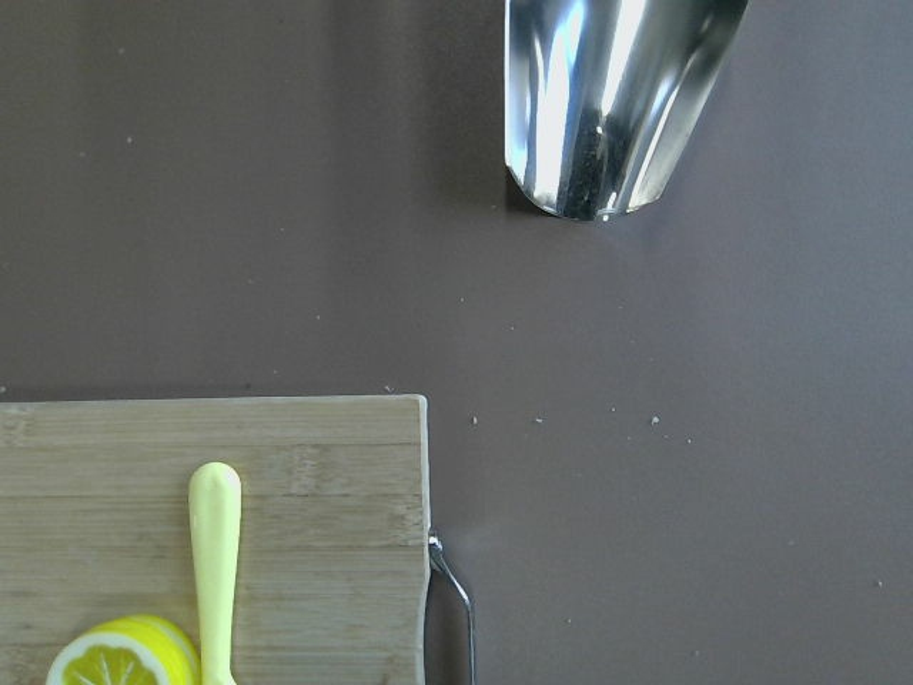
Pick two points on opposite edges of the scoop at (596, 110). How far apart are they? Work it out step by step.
True span ≈ 8.7 cm
Edge pixels: (505, 110), (702, 110)
Apparent span = 702 - 505 = 197 px
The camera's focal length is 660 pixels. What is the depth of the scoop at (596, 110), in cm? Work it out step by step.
Depth = focal length × true span / apparent span = 660 × 8.7 / 197 = 29.1 cm
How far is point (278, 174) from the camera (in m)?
0.311
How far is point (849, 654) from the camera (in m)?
0.298
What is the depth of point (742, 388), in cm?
30.0
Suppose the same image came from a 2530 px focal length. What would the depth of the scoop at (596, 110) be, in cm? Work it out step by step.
Depth = focal length × true span / apparent span = 2530 × 8.7 / 197 = 111.7 cm
